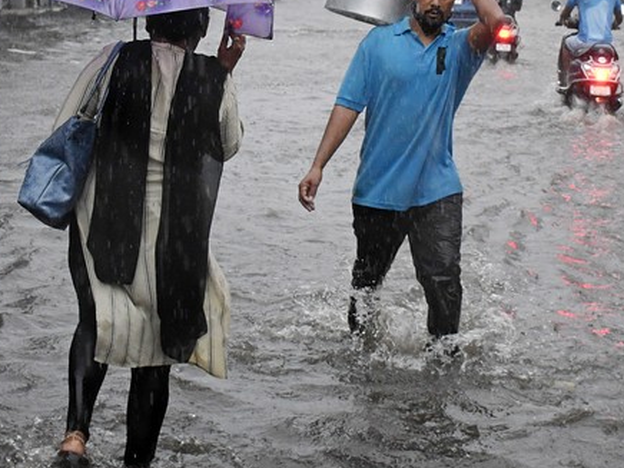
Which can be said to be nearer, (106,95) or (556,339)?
(106,95)

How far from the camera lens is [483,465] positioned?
4777mm

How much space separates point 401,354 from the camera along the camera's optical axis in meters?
6.03

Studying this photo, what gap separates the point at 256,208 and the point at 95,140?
5.65 metres

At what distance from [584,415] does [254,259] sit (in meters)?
3.08

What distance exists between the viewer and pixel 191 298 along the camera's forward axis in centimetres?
419

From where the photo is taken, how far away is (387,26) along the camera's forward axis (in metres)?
5.47

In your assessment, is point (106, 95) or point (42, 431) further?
point (42, 431)

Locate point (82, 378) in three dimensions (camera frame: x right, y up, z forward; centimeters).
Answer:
(-64, -41, 425)

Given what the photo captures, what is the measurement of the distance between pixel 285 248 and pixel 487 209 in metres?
1.97

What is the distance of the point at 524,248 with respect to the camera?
848 cm

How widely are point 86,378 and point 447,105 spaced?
1.84 metres

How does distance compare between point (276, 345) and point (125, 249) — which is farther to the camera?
point (276, 345)

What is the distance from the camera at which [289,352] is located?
614cm

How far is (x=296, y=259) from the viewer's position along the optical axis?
26.5ft

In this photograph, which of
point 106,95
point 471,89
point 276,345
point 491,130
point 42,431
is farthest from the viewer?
point 471,89

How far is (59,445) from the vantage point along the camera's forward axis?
472cm

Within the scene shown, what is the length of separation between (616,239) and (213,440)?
4318mm

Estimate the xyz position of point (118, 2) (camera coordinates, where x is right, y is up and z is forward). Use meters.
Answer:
(-0.50, 0.60, 3.89)

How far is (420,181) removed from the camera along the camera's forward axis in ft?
18.0

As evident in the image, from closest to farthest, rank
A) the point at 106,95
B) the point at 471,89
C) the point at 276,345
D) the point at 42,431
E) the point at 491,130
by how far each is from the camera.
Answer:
1. the point at 106,95
2. the point at 42,431
3. the point at 276,345
4. the point at 491,130
5. the point at 471,89

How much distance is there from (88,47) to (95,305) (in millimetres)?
20979

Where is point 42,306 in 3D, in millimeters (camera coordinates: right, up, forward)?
(-1214, -327, 6812)
